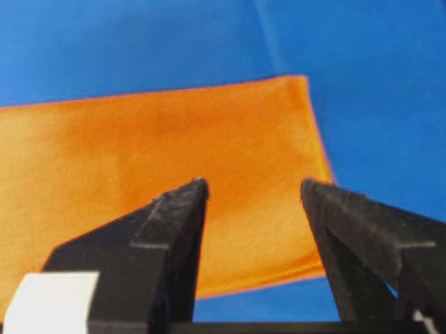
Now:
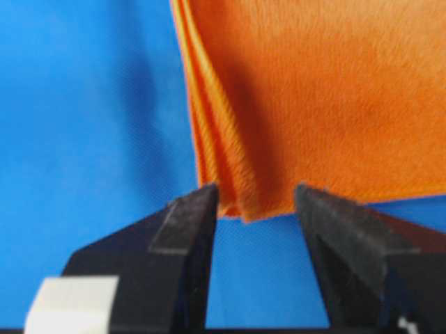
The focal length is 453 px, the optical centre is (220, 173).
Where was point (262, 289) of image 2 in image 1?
out of view
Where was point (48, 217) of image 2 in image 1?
out of view
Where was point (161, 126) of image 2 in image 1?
out of view
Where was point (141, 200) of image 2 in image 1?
out of view
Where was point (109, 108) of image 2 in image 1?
out of view
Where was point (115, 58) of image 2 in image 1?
out of view
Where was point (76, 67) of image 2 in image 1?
out of view
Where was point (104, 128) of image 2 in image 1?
out of view
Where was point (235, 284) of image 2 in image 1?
out of view
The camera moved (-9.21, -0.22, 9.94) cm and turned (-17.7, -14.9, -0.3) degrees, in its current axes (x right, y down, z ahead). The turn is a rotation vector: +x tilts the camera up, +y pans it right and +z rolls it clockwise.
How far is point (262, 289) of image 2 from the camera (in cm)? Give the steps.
Same point in image 1: out of view, so can't triangulate
Estimated depth ≈ 20.6 cm
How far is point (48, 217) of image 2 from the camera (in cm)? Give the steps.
Same point in image 1: out of view, so can't triangulate
Estimated depth ≈ 21.6 cm
